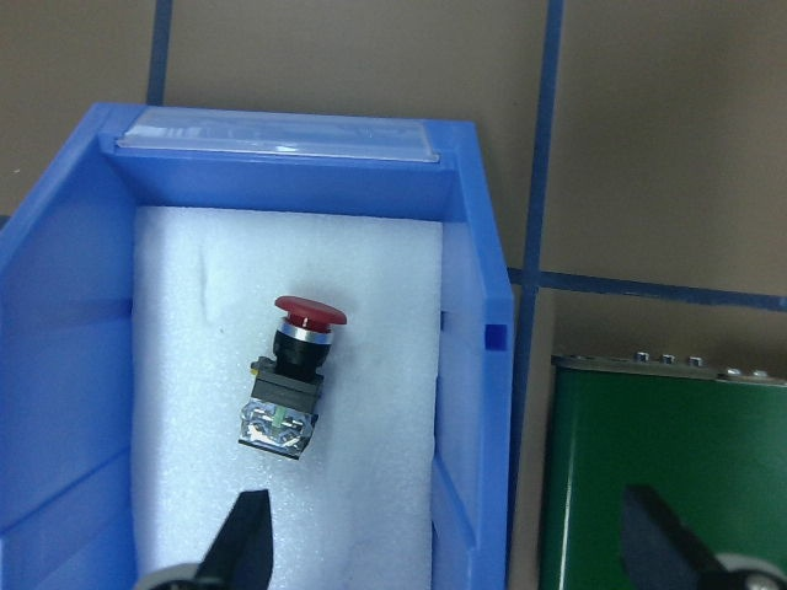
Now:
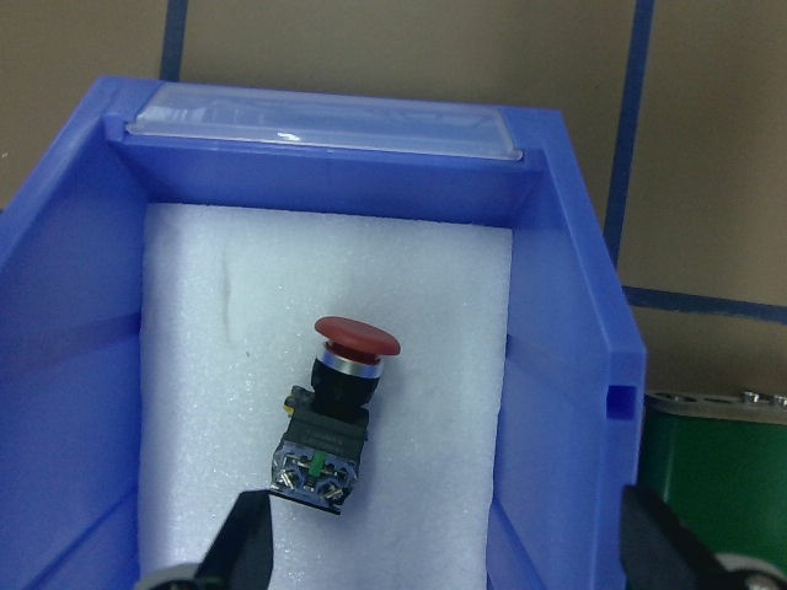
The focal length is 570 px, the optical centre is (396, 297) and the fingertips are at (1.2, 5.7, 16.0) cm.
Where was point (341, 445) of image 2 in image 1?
[298, 401]
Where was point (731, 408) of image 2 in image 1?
[625, 364]
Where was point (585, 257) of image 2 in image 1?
[477, 232]
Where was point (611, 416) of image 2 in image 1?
[489, 348]
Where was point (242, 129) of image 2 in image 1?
[213, 142]
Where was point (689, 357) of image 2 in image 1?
[604, 330]
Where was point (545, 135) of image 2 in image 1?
[458, 141]
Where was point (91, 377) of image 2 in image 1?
[90, 352]
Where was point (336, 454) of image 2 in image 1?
[294, 408]
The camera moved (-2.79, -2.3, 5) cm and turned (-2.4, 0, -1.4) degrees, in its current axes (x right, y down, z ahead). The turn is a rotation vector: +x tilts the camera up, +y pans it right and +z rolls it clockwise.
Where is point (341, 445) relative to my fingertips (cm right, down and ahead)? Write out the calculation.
Match in image 1: (298, 401)
Lens distortion: small
Corrected for the turn = (298, 401) rotated by (2.4, 0, 1.4) degrees = (296, 374)
Shift in y = 374 - 445 = -71 px
Pixels from centre = 374 - 297 = 77 px
Depth = (focal length × move down - pixels from centre × move ahead) / shift = (570 × (-2.3) - 77 × 5) / (-71) = (-1311 - 385) / (-71) = -1696 / (-71) = 23.9 cm
Right of the camera = (x - centre x) × depth / focal length = (341 - 396) × 23.9 / 570 = -2.3 cm
Down from the camera = (y - centre y) × depth / focal length = (445 - 297) × 23.9 / 570 = 6.2 cm
Offset = (right, down, depth) - fingertips = (-2.3, 6.2, 23.9) - (1.2, 5.7, 16.0) = (-3.5, 0.5, 7.9) cm
Between the fingers? no
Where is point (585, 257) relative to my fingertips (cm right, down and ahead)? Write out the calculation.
Match in image 1: (477, 232)
Lens distortion: small
Corrected for the turn = (477, 232) rotated by (2.4, 0, 1.4) degrees = (479, 210)
Shift in x = 479 - 585 = -106 px
Pixels from centre = 479 - 396 = 83 px
Depth = (focal length × move right - pixels from centre × move ahead) / shift = (570 × (-2.79) - 83 × 5) / (-106) = (-1590.3 - 415) / (-106) = -2005.3 / (-106) = 18.9 cm
Right of the camera = (x - centre x) × depth / focal length = (585 - 396) × 18.9 / 570 = 6.3 cm
Down from the camera = (y - centre y) × depth / focal length = (257 - 297) × 18.9 / 570 = -1.3 cm
Offset = (right, down, depth) - fingertips = (6.3, -1.3, 18.9) - (1.2, 5.7, 16.0) = (5.1, -7.0, 2.9) cm
Between the fingers? no
